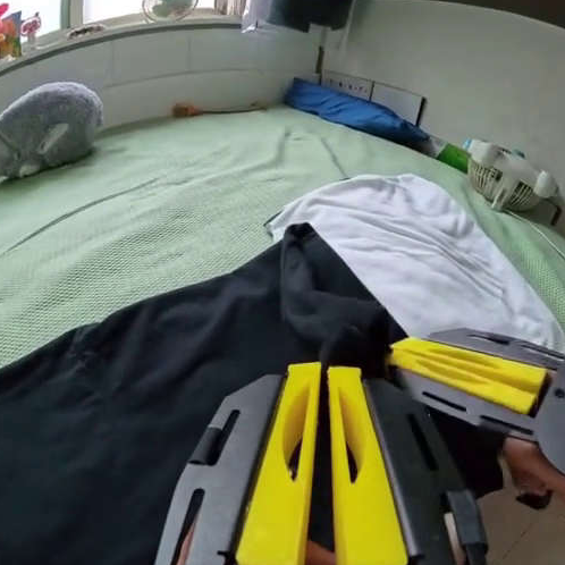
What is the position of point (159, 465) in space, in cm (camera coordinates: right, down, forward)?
(-13.7, 18.0, 28.3)

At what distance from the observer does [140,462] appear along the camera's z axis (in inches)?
11.20

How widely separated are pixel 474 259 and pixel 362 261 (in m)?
0.23

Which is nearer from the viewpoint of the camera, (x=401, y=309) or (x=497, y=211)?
(x=401, y=309)

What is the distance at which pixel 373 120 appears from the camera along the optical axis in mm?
1423

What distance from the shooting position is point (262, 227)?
25.26 inches

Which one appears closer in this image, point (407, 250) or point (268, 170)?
point (407, 250)

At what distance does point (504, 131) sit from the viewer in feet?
3.67

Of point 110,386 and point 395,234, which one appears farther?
point 395,234

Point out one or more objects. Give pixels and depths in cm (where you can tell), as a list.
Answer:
- grey plush [43,128]
- blue cloth [350,109]: 154.9 cm
- black short sleeve shirt [94,457]: 28.6 cm
- small white fan [508,174]: 87.3 cm
- white garment [418,242]: 46.9 cm
- green bed [151,208]: 72.9 cm

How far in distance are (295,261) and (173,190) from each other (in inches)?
20.53

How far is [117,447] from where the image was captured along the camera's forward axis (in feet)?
0.97

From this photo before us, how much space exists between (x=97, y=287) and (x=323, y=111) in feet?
5.06

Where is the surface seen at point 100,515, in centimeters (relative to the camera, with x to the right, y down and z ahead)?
(-20.2, 21.8, 24.0)

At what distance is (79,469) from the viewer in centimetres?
27.5

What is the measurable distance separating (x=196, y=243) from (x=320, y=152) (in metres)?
0.69

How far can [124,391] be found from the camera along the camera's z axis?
34.5 cm

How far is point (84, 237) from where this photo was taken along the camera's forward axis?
2.132 ft
